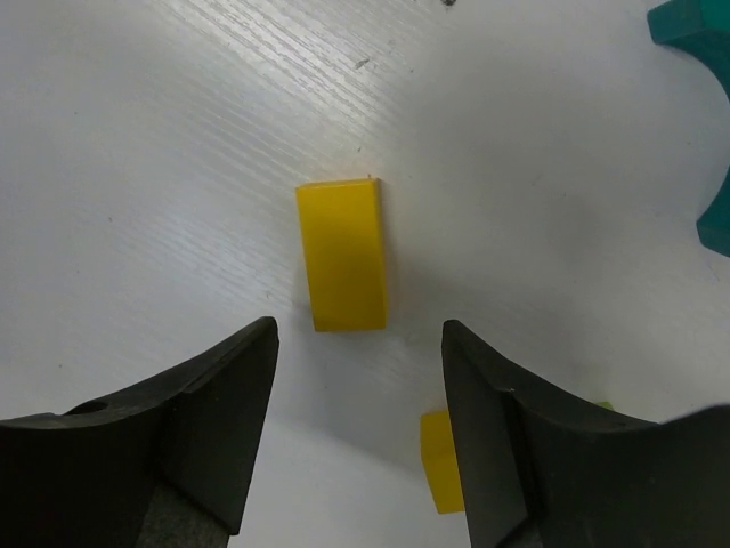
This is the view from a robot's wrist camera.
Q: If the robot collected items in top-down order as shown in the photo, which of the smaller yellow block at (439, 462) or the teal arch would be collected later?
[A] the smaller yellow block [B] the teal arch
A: A
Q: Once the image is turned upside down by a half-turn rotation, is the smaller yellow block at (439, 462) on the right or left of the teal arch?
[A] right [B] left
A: A
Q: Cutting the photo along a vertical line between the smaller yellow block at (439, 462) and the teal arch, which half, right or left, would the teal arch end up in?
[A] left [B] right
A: B
